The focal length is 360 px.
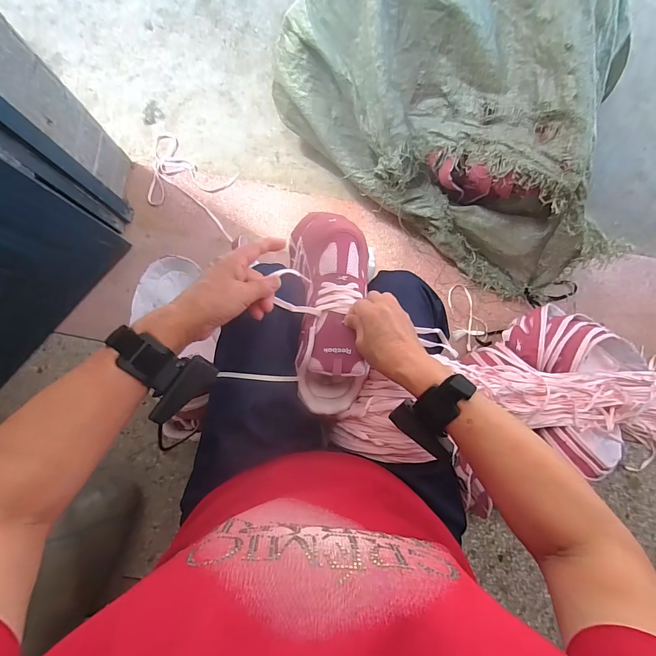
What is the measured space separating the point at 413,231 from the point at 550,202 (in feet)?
1.137

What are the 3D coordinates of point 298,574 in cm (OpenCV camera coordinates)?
(-1.6, 13.2, 19.3)

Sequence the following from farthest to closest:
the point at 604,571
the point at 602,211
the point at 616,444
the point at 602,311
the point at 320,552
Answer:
the point at 602,211
the point at 602,311
the point at 616,444
the point at 604,571
the point at 320,552

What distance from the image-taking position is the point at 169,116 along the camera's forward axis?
42.67 inches

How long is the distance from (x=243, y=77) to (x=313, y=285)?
1.014 meters

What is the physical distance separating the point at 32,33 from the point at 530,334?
5.782 feet

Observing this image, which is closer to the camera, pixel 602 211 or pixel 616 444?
pixel 616 444

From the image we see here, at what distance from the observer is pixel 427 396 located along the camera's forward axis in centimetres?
34.6

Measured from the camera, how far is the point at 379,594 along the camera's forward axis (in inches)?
7.19

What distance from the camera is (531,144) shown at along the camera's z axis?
0.730 m

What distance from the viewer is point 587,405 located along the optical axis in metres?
0.801

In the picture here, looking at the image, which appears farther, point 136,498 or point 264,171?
point 264,171

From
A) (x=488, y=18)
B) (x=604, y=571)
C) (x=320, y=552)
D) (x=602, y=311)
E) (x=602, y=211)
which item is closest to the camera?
(x=320, y=552)

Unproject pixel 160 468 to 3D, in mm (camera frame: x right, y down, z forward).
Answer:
(-415, 348, 892)

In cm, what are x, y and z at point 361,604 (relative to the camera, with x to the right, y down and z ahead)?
(1.7, 13.6, 17.8)

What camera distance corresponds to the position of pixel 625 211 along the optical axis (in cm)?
110.2

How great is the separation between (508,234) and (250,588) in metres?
0.888

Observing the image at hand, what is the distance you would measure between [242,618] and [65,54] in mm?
1623

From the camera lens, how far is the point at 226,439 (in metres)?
0.449

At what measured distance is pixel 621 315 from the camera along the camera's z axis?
1.019m

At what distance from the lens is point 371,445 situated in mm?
450

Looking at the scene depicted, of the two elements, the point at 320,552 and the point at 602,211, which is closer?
the point at 320,552

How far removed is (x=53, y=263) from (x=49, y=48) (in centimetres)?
91.3
